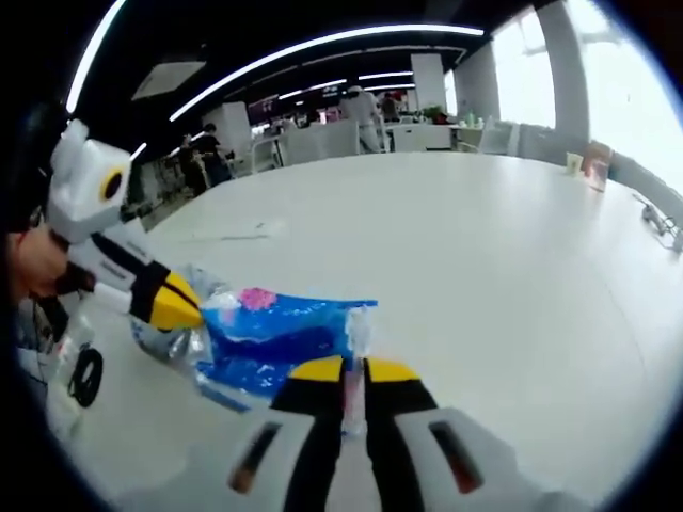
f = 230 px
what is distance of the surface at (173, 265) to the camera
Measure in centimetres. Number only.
31.4
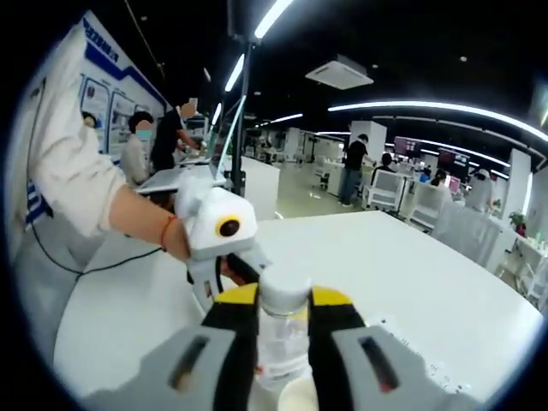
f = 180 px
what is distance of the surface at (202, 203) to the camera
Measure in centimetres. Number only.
16.5
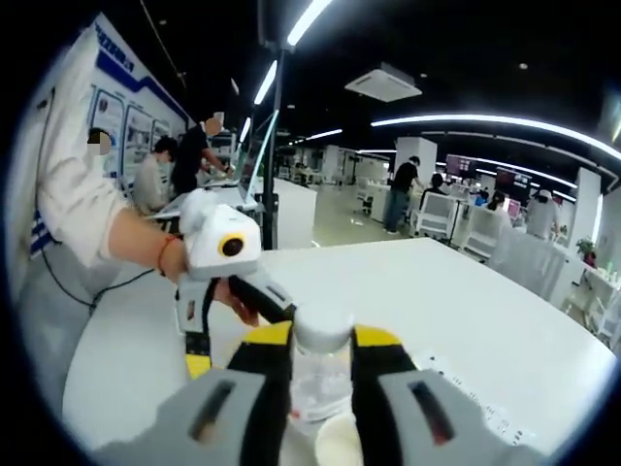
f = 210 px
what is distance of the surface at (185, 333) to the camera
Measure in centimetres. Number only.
14.6
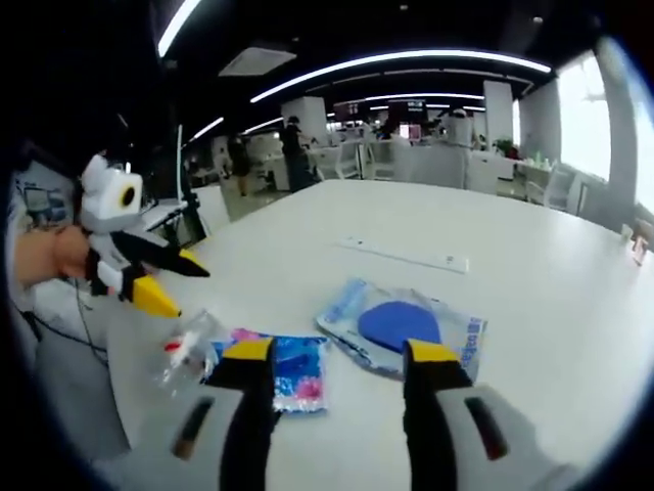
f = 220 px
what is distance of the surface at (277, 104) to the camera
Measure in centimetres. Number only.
490.8
